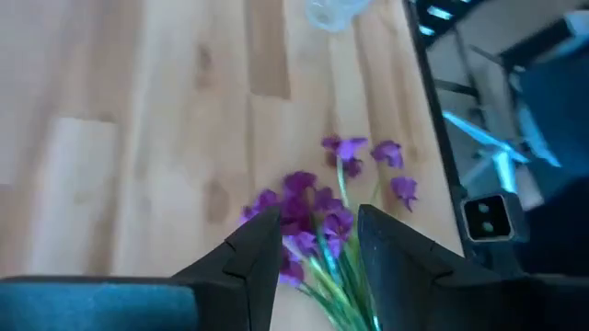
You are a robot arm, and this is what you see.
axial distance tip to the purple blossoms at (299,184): 128 millimetres
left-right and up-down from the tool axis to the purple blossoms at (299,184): 8 millimetres left / 40 millimetres down
